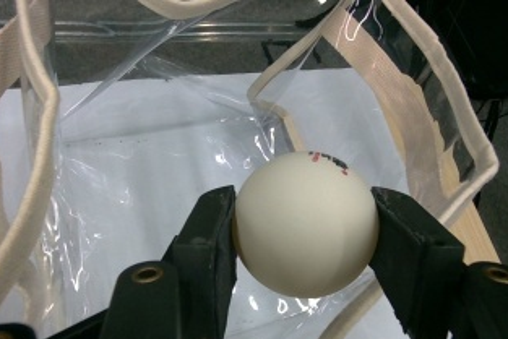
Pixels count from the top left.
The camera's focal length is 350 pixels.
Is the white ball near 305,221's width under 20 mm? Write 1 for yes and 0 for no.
0

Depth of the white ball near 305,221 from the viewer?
Around 82 mm

